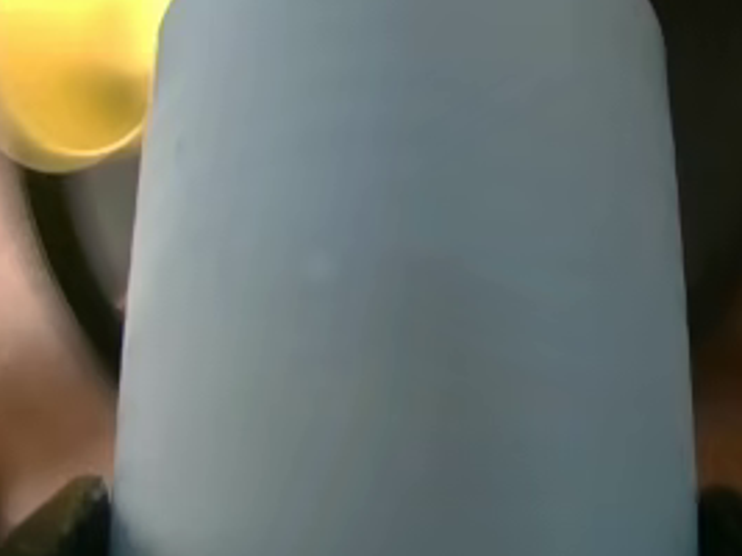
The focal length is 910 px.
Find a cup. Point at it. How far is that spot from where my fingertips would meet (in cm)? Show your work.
Where the fingertips would meet: pixel (398, 532), depth ~ 9.5 cm
Cup: pixel (396, 259), depth ~ 8.0 cm
Forward = object depth - fingertip depth = 8.0 - 9.5 = -1.5 cm
Right of the fingertips ~ 0.0 cm
Down from the fingertips ~ -3.0 cm
Total distance = sqrt(forward**2 + right**2 + down**2) = sqrt((-1.5)**2 + 0.0**2 + (-3.0)**2) = 3.4 cm
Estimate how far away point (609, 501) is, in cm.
7.9
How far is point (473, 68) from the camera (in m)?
0.09
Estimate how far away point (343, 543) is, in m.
0.07
